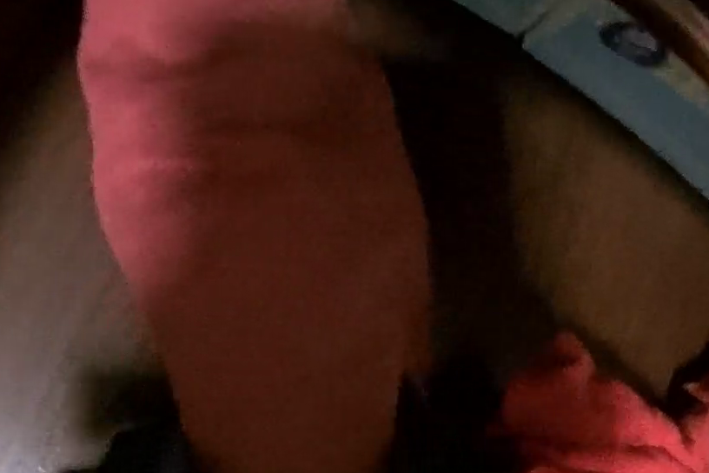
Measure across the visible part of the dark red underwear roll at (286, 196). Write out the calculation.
True size ≈ 6.4 cm
Opposite edges: (108, 246), (409, 163)
Size in the image = √((409 - 108)² + (246 - 163)²) = 312 px
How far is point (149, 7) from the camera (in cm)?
9.6
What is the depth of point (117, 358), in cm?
11.3
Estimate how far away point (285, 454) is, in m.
0.097
